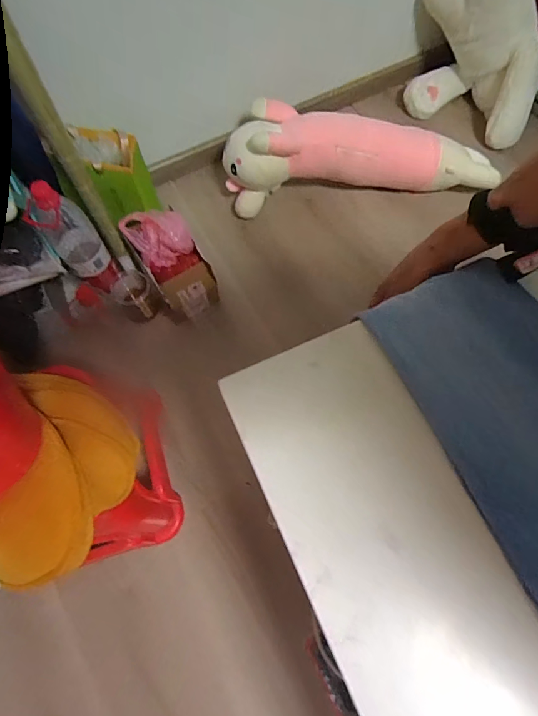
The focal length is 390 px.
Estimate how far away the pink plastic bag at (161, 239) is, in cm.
85.4
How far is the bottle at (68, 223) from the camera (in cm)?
75.2
